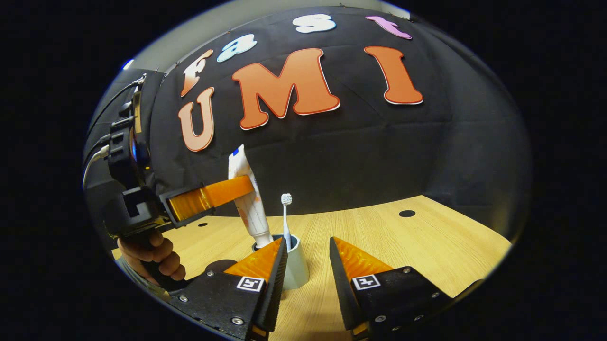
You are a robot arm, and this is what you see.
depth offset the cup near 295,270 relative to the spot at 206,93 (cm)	-29.8
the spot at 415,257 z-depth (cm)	15.9
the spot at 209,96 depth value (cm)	47.0
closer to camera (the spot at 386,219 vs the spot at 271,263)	spot at 271,263
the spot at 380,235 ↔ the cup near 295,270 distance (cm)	20.1
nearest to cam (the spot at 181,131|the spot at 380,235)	spot at 380,235
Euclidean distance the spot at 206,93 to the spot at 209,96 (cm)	3.5
